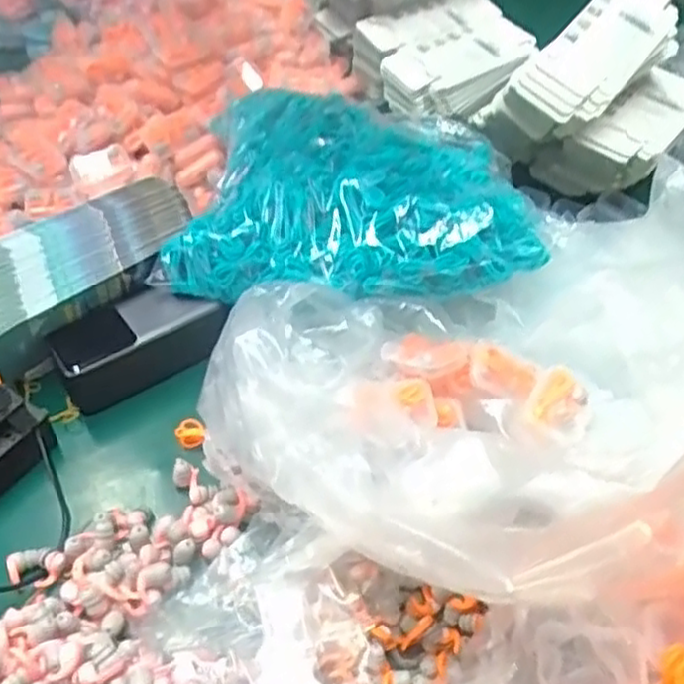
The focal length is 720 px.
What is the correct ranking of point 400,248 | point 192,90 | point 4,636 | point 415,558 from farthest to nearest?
point 192,90 → point 400,248 → point 4,636 → point 415,558

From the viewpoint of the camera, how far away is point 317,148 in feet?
1.958

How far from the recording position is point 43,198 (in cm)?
66.2

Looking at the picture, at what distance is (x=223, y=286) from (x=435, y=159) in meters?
0.214

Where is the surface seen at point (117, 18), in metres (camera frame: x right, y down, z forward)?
(-0.236, -0.340, 0.760)

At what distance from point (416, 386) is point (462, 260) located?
12.1 centimetres

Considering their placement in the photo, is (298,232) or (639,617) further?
(298,232)

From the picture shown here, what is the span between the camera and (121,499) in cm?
51.0

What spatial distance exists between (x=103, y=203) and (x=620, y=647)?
0.477 metres

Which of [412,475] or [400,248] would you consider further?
[400,248]

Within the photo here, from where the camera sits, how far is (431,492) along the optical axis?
370 millimetres

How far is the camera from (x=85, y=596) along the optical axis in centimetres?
42.3

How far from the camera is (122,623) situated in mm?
430

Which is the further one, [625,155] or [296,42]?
[296,42]

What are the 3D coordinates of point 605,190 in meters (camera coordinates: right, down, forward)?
(0.255, -0.147, 0.702)

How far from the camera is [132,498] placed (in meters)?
0.509

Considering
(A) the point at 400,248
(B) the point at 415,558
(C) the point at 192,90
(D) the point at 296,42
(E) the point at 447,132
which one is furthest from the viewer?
(D) the point at 296,42

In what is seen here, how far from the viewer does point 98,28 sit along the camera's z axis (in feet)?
2.507

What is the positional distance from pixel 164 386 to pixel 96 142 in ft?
0.879

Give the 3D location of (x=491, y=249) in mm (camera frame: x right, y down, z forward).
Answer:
(107, -66, 518)

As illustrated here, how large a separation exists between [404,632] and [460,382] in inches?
6.10

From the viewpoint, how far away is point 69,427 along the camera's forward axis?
1.761 feet

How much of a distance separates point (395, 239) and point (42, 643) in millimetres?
342
